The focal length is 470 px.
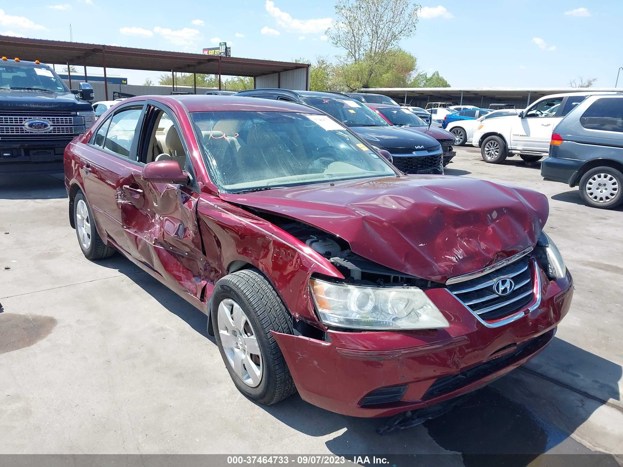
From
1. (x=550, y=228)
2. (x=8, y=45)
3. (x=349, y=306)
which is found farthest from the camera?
(x=8, y=45)

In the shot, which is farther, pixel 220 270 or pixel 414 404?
pixel 220 270

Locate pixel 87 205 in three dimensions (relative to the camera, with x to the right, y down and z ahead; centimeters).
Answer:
(-219, -28, 462)

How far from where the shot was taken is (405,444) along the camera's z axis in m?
2.45

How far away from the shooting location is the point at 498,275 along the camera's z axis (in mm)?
2387

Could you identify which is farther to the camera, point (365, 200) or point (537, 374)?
point (537, 374)

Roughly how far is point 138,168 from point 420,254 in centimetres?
245

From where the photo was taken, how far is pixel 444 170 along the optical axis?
11.8 meters

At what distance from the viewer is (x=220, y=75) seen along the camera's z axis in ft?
71.7

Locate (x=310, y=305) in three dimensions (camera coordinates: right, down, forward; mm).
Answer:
(-5, 330, 2162)

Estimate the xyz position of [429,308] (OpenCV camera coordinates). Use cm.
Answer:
(53, 34, 212)

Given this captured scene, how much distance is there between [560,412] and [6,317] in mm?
3980

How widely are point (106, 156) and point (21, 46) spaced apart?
16.4 m

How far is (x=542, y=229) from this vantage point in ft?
8.95

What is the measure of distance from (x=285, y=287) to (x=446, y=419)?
121 cm

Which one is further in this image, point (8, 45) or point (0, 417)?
point (8, 45)

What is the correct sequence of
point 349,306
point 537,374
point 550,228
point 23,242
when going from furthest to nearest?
point 550,228, point 23,242, point 537,374, point 349,306

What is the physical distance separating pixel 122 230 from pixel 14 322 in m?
1.05

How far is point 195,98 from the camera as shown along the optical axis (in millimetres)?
3676

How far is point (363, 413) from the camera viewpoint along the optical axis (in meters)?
2.14

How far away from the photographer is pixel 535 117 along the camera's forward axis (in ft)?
40.0

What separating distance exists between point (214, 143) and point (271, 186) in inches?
21.2

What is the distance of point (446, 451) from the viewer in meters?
2.40
